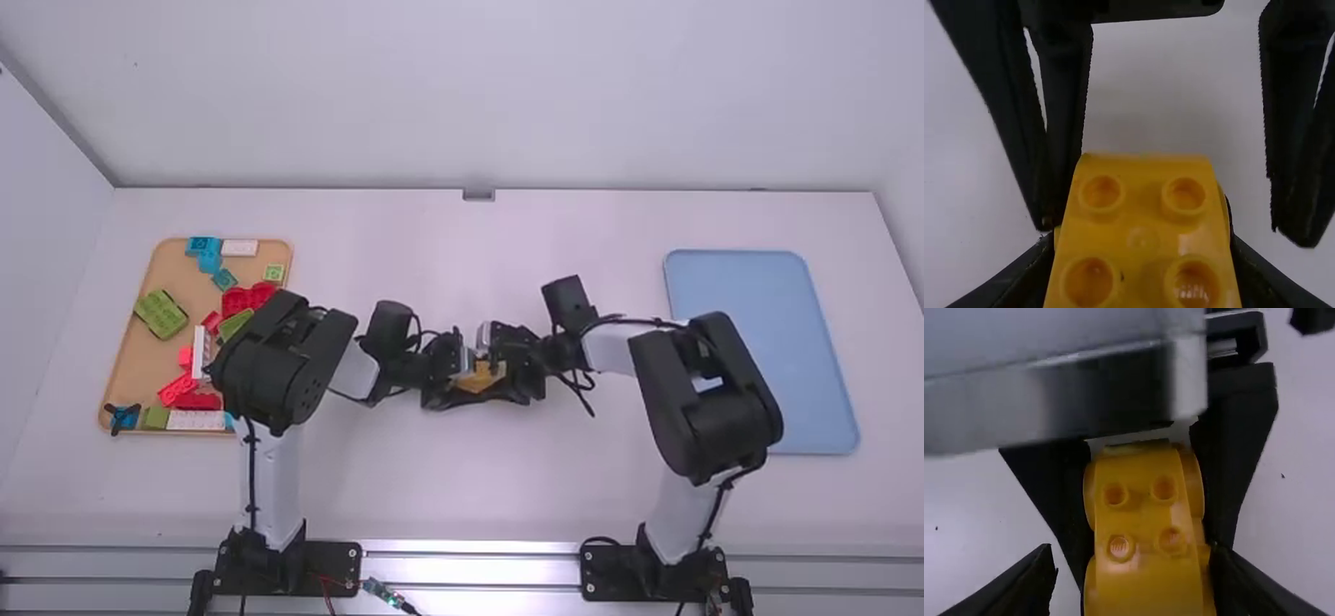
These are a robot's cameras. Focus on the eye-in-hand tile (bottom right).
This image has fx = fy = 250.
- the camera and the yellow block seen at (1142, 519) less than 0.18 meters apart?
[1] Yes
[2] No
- [1]
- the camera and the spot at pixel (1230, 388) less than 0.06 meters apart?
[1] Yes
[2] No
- [2]
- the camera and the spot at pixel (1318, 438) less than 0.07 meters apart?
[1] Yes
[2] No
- [2]
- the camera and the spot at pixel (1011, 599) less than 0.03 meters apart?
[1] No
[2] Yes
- [1]
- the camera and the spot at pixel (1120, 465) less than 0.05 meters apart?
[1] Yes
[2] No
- [2]
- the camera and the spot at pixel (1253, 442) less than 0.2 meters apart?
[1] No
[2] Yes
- [2]
